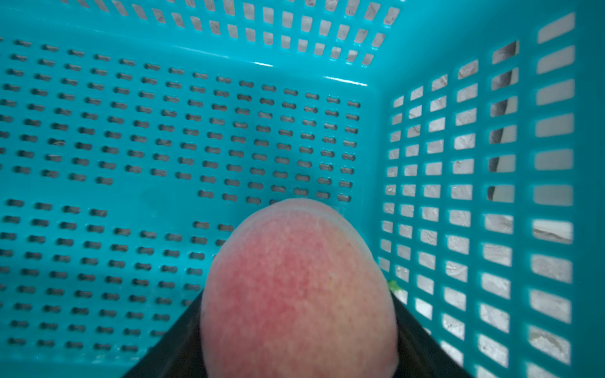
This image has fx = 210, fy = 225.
Question: Which one is farther, camera-wise: the point at column 354, row 341 or the point at column 349, row 111?
Answer: point at column 349, row 111

Question: What distance separates the point at column 346, row 77 from the point at column 314, row 51? Report lengths in centimeters. Just the number.
Answer: 2.9

Question: How much farther away does the point at column 137, row 82 sit than the point at column 486, row 238? Report lengths in centimeters. Just the number.
Answer: 4.2

Question: What's the 3D distance the point at column 137, row 82 to the point at column 486, row 238? Report lengths in centimeters. Just the number.
Answer: 20.4

Question: Tell me how far into the scene the point at column 346, row 77 sits, measured from the camera. Report lengths in centimeters. Just the number.
Answer: 14.8

Question: Estimate depth: the point at column 314, row 51. Report lengths in centimeters. Just the number.
Answer: 13.6

Question: In this picture, how far from the camera is the point at column 379, row 87? Report lengths in centimeters. Just the number.
Answer: 14.9

